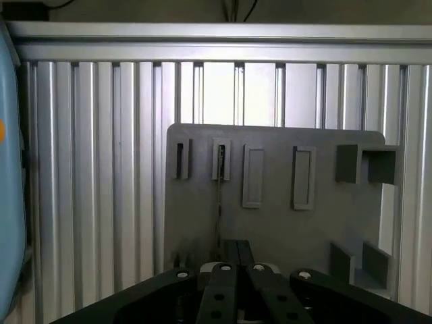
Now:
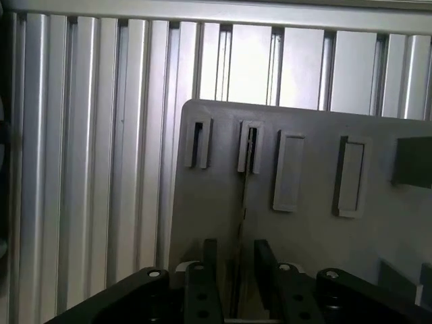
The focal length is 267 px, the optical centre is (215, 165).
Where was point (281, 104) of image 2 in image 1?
[245, 122]
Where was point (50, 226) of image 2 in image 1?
[65, 232]
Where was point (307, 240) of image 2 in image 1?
[272, 230]
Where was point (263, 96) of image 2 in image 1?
[231, 116]
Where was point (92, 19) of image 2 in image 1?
[91, 63]
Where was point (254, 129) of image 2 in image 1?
[223, 146]
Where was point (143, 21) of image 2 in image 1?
[132, 63]
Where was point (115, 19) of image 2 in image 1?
[109, 63]
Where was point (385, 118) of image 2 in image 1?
[326, 129]
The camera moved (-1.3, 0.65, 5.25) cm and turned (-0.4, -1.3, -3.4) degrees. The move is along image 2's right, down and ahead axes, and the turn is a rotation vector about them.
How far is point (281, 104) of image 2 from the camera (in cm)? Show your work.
In image 1: (245, 122)
Lens distortion: small
Without the rotation = (245, 122) rotated by (0.4, 1.3, 3.4) degrees = (254, 122)
Shift in x = 254 - 281 = -27 px
Pixels from centre = 254 - 215 = 39 px
Depth = (focal length * move right - pixels from centre * move ahead) / shift = (267 * (-1.3) - 39 * 5.25) / (-27) = (-347.1 - 204.75) / (-27) = -551.85 / (-27) = 20.4 cm
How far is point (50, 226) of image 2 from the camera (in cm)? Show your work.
In image 1: (65, 232)
Lens distortion: small
Without the rotation = (65, 232) rotated by (0.4, 1.3, 3.4) degrees = (70, 220)
Shift in x = 70 - 50 = 20 px
Pixels from centre = 70 - 215 = -145 px
Depth = (focal length * move right - pixels from centre * move ahead) / shift = (267 * (-1.3) - (-145) * 5.25) / 20 = (-347.1 - (-761.25)) / 20 = 414.15 / 20 = 20.7 cm
